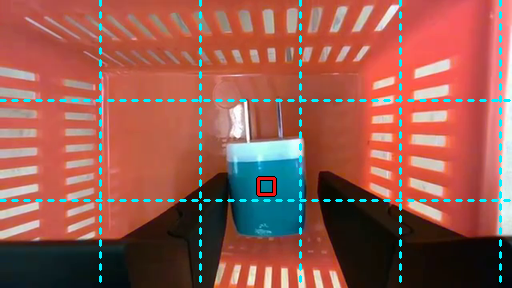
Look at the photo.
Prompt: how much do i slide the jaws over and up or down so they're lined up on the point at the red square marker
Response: 6 mm left / 9 mm up

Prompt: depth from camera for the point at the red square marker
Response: about 93 mm

